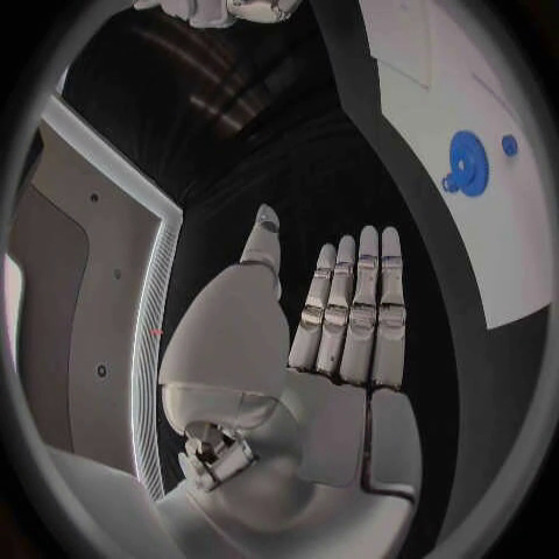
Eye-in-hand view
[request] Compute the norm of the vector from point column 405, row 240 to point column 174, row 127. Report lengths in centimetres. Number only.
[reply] 171.0
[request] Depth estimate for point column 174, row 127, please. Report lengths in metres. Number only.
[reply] 0.909
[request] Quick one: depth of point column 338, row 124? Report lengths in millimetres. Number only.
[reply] 811
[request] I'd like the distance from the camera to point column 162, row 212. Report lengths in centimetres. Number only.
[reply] 140.0
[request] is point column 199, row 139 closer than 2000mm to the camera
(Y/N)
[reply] Y
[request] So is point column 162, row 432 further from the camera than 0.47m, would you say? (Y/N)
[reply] Y
